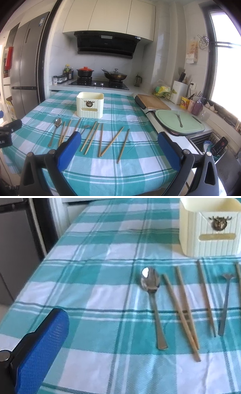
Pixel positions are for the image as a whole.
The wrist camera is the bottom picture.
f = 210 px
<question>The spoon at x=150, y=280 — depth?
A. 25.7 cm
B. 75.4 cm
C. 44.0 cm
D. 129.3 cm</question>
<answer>C</answer>
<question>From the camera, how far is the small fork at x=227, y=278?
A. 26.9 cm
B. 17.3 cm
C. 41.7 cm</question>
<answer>C</answer>
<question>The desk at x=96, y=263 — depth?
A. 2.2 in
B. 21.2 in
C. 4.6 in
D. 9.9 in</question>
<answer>B</answer>
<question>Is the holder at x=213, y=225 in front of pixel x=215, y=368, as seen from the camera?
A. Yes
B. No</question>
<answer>B</answer>
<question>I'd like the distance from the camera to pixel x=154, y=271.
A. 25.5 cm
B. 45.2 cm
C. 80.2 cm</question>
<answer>B</answer>
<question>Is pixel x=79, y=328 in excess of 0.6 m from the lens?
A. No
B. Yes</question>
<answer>A</answer>
